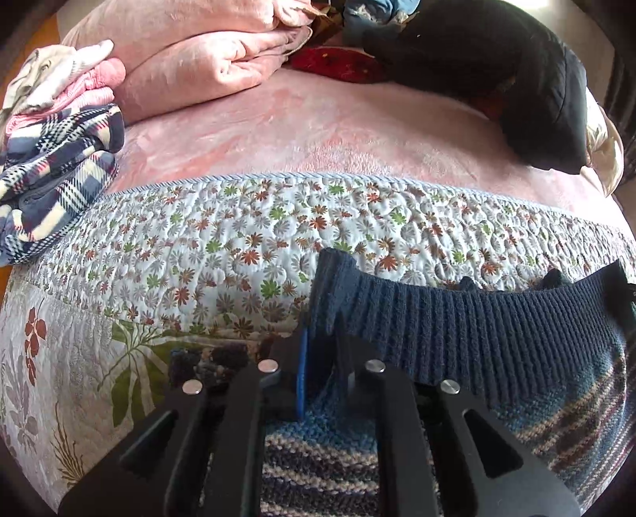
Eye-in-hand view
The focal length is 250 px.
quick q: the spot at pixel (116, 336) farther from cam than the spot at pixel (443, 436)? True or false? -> True.
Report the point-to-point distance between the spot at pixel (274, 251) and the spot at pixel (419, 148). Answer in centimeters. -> 23.0
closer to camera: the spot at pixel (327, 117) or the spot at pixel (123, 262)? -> spot at pixel (123, 262)
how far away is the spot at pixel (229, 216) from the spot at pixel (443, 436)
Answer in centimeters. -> 20.8
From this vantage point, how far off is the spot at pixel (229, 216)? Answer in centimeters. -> 20.0
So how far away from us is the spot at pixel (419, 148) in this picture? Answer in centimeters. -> 27.0
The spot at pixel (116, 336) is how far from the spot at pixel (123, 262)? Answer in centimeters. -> 7.1
